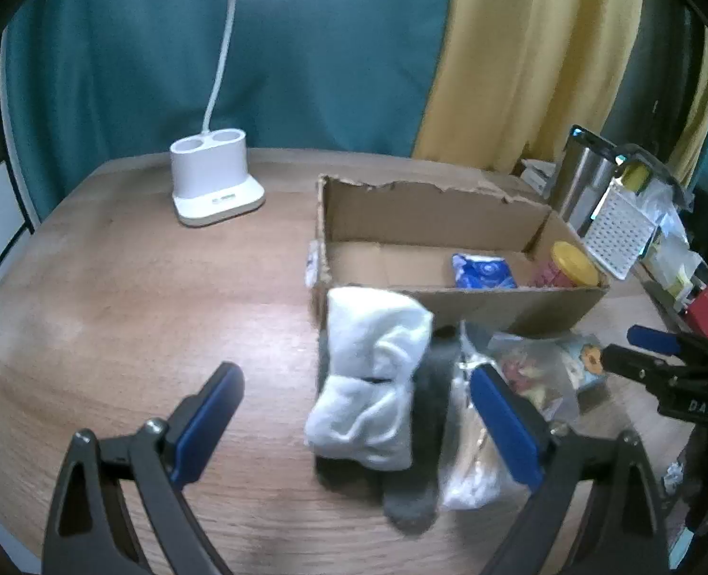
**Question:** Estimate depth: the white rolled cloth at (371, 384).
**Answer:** 0.121 metres

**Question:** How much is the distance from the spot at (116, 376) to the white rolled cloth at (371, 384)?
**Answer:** 0.178 metres

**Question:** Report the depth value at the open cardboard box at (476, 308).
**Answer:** 0.173 metres

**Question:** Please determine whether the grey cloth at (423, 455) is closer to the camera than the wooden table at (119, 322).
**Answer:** yes

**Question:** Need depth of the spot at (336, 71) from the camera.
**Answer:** 0.348 metres

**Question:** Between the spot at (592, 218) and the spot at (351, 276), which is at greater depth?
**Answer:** the spot at (592, 218)

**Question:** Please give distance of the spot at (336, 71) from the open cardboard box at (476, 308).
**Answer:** 0.394 metres

